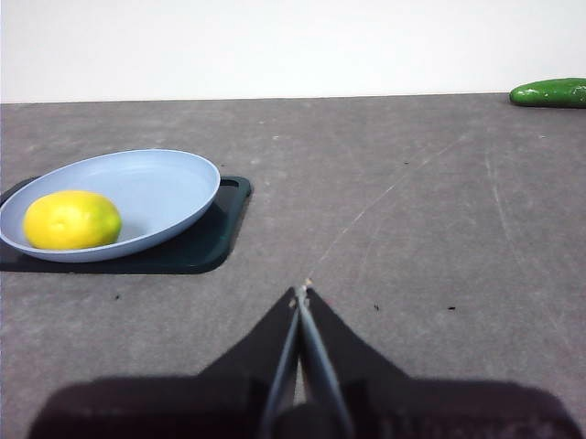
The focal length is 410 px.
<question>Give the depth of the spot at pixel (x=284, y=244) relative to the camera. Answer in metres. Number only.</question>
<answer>0.372</answer>
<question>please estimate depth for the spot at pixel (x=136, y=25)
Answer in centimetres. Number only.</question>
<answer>71.9</answer>
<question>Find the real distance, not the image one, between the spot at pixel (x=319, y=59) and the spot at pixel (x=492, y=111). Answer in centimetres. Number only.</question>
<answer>30.2</answer>
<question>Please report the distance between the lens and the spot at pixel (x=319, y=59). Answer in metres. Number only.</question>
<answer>0.732</answer>
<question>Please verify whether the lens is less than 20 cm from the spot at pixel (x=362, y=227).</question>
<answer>no</answer>
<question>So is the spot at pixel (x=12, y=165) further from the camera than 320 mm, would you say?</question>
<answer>yes</answer>
